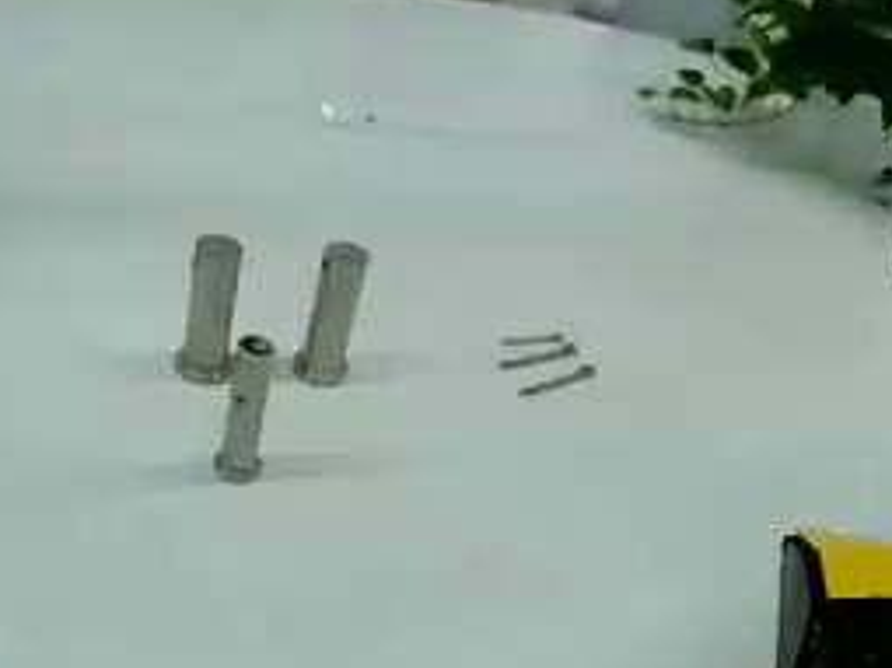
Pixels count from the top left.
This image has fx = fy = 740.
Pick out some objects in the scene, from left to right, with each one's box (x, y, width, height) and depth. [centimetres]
metal cylinder: [175, 234, 66, 151]; 30.5 cm
metal cylinder: [213, 336, 63, 147]; 26.0 cm
metal cylinder: [294, 241, 77, 147]; 31.4 cm

